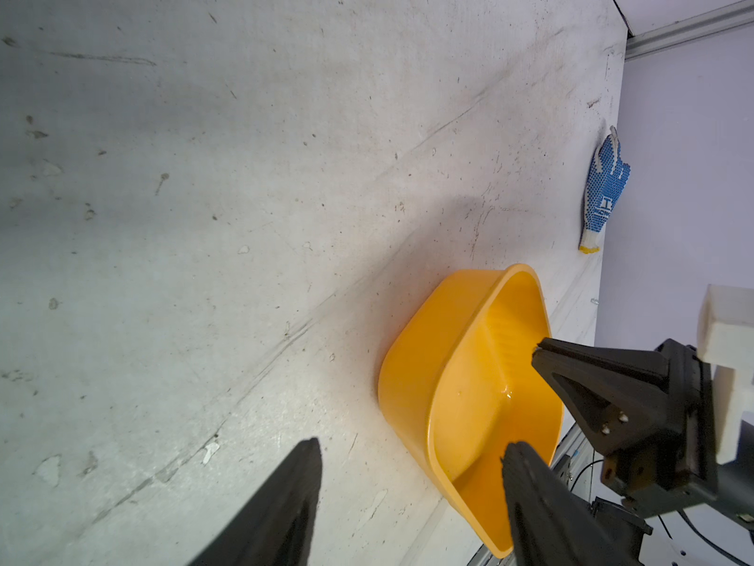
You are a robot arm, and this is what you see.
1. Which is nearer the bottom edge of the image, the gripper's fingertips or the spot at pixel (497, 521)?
The spot at pixel (497, 521) is nearer the bottom of the image than the gripper's fingertips.
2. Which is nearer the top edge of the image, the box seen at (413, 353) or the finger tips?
The box seen at (413, 353) is closer to the top edge than the finger tips.
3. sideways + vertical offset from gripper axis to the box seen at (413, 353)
Shift 0.1 inches to the left and 2.0 inches down.
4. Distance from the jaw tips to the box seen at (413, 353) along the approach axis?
4.2 inches along the approach axis.
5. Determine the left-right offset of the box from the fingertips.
0.1 inches to the left, more or less.
